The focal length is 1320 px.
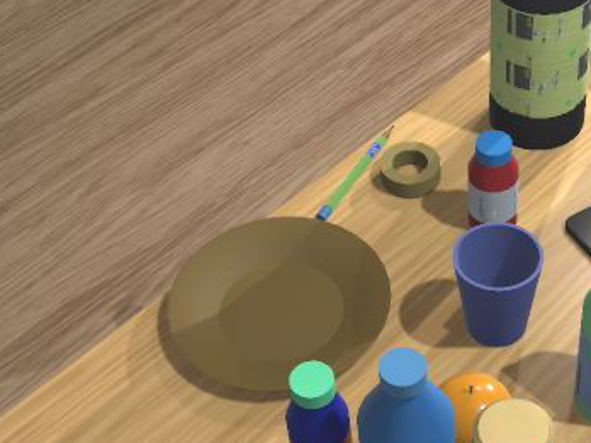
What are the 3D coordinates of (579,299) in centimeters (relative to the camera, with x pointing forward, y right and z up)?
(106.7, 23.3, -6.4)

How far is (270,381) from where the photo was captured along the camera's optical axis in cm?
102.4

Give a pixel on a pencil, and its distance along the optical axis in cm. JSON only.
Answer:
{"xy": [354, 175], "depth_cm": 117.7}

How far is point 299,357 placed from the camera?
105.1 centimetres

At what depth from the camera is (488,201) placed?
3.585 ft

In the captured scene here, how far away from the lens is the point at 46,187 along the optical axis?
224.5 centimetres

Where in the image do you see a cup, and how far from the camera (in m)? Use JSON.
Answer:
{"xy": [496, 267], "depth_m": 1.048}

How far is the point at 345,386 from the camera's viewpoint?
103.3 centimetres

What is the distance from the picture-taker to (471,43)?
239.4cm

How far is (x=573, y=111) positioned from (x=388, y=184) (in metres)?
0.178

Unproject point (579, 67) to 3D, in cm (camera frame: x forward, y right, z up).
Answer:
(113.1, 24.6, 13.4)

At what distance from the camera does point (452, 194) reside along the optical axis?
1.162 meters

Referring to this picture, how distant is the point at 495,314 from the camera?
1003mm
